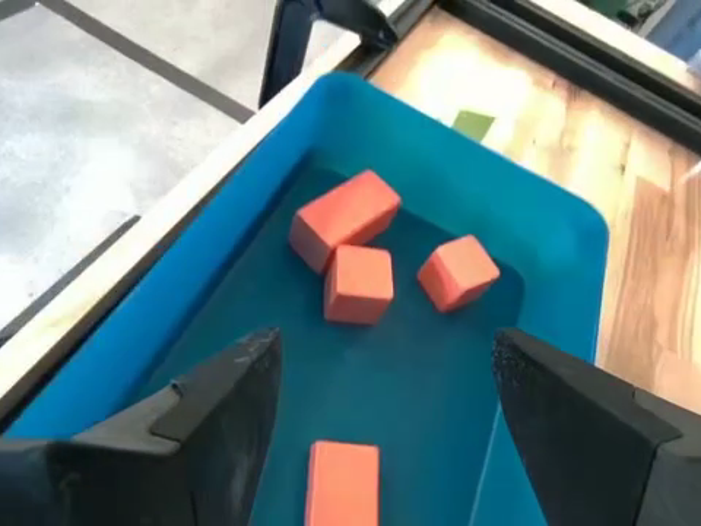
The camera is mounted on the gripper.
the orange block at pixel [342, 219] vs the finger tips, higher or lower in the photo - higher
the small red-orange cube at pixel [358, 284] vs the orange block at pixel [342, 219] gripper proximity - the small red-orange cube
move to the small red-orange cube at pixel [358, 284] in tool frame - left by 0.8 cm; down by 3.4 cm; forward by 12.5 cm
